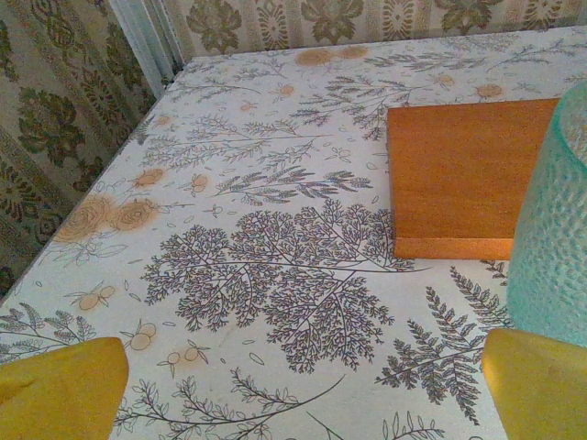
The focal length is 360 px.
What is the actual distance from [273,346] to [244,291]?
37 millimetres

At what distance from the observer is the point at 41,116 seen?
313 mm

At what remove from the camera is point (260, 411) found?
0.15 metres

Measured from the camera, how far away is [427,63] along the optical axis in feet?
1.07

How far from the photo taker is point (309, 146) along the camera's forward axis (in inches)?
10.64

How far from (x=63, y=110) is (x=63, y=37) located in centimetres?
6.9

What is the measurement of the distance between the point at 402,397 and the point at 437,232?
0.259 ft

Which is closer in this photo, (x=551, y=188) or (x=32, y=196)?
(x=551, y=188)

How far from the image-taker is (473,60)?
0.32 meters

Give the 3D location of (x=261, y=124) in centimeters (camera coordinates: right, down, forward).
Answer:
(-2.9, -8.1, 30.1)

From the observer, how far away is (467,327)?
0.16 metres

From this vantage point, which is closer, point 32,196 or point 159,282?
point 159,282

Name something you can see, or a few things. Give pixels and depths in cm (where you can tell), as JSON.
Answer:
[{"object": "teal glass", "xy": [556, 247]}, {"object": "orange board", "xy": [467, 174], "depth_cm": 20.1}]

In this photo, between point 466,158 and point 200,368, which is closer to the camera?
point 200,368

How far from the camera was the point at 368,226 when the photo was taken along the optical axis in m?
0.21

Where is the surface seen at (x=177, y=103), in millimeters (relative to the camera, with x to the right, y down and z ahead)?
(-117, -116, 350)

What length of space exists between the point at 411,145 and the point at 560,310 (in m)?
0.13

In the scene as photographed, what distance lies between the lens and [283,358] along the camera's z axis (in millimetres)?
166
